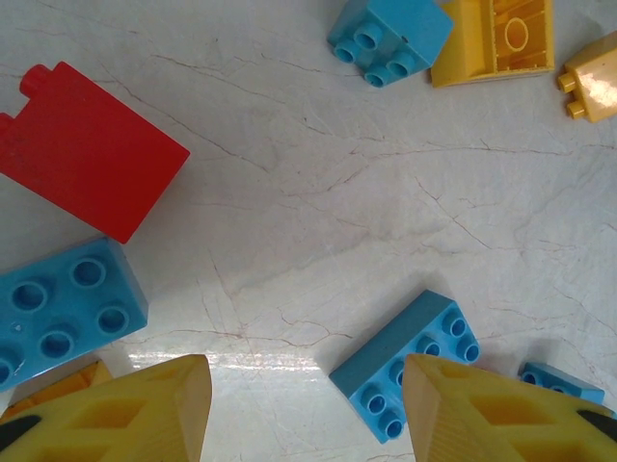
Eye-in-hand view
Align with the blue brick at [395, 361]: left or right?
Should be right.
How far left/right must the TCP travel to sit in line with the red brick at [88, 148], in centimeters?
5.7cm to the left to line up with the red brick at [88, 148].
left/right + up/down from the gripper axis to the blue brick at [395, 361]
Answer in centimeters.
The sideways and vertical offset from the gripper's axis to the blue brick at [395, 361] is 3.9cm to the right and 4.7cm down.
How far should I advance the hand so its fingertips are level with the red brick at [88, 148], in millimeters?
30mm more.
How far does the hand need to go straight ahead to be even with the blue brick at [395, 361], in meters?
The blue brick at [395, 361]: 0.051m.
